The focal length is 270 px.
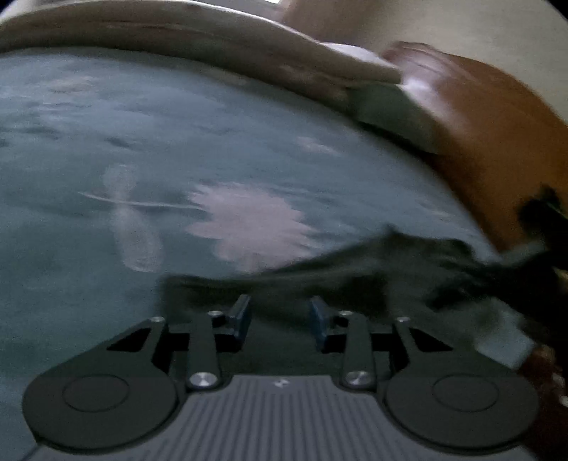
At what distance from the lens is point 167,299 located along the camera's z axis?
6.90 inches

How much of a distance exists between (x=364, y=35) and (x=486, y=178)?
1925 mm

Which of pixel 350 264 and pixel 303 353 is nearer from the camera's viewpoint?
pixel 303 353

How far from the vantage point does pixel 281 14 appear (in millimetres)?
1713

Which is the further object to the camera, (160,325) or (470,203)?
(470,203)

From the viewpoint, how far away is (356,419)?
43 mm

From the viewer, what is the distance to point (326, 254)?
0.28 metres

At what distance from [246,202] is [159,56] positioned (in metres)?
0.72

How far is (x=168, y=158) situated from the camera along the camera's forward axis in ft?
0.98

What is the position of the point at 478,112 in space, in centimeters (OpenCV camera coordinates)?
(87.7, -55.7, 82.7)

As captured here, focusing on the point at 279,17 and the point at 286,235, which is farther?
the point at 279,17

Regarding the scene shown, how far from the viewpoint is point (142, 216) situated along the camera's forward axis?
0.740ft

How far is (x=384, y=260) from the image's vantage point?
13.07 inches

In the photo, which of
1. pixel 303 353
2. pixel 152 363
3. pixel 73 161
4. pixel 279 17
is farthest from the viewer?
pixel 279 17

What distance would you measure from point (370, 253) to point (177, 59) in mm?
819

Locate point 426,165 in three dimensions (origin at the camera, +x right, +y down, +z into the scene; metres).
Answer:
(0.636, -0.316, 1.000)

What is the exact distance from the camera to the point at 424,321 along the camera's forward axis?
290 millimetres

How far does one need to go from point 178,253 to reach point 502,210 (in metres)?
1.02

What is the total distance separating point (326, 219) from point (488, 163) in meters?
0.91

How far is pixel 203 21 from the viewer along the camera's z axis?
0.63 meters

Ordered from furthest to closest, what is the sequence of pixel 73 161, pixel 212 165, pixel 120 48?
pixel 120 48
pixel 212 165
pixel 73 161

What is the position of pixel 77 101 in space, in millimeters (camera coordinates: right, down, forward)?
(-344, -232, 303)

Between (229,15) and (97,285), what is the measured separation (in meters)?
0.92
